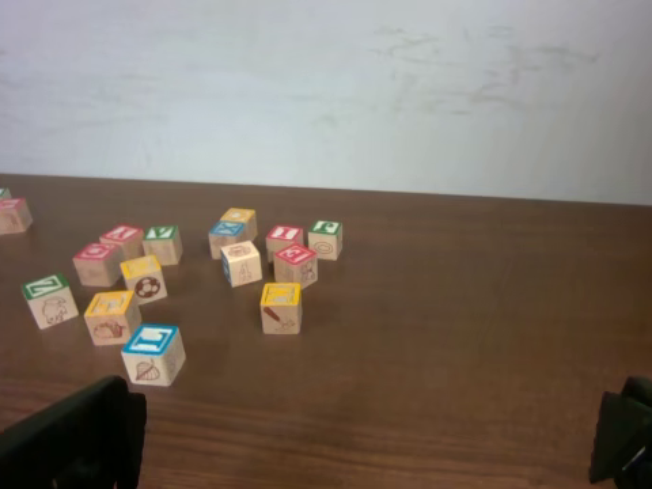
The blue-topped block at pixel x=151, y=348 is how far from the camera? 313 millimeters
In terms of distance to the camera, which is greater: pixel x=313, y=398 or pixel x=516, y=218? pixel x=516, y=218
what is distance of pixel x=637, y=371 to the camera 324 millimeters
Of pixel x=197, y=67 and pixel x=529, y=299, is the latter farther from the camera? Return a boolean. false
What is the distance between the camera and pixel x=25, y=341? 366 millimeters
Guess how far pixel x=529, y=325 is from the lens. 373 millimeters
